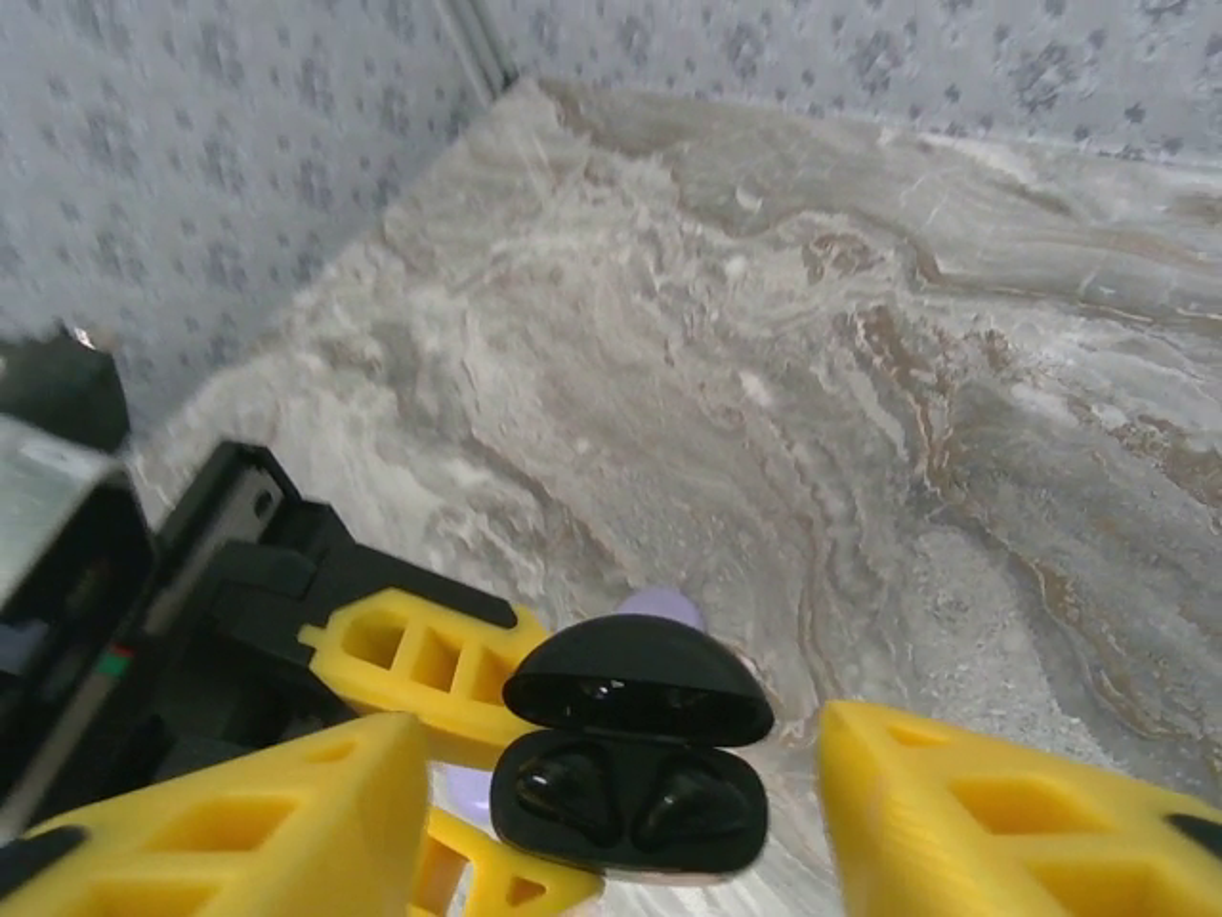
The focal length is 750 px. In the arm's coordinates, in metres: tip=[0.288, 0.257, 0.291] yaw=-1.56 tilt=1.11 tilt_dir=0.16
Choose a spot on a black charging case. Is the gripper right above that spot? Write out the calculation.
Black charging case: pixel (632, 841)
Going straight down, the gripper lands at: (682, 802)
Gap right in the image ≈ -0.009 m
Gap up in the image ≈ -0.005 m
Image right, in the arm's axes = (cos(yaw), sin(yaw)) = (cos(-1.56), sin(-1.56)) = (0.011, -1.000)
Image up, in the arm's axes = (-sin(yaw), cos(yaw)) = (1.000, 0.011)
Move = gap right × image right + gap up × image up = -0.009 × (0.011, -1.000) + (-0.005) × (1.000, 0.011) = (-0.005, 0.009) m
Target = tip + move = (0.288, 0.257) + (-0.005, 0.009) = (0.283, 0.266) m
Length of the move = √((-0.005)² + 0.009²) = 0.010 m
Lined up (within 0.02 m)? 0.010 < 0.02, so yes
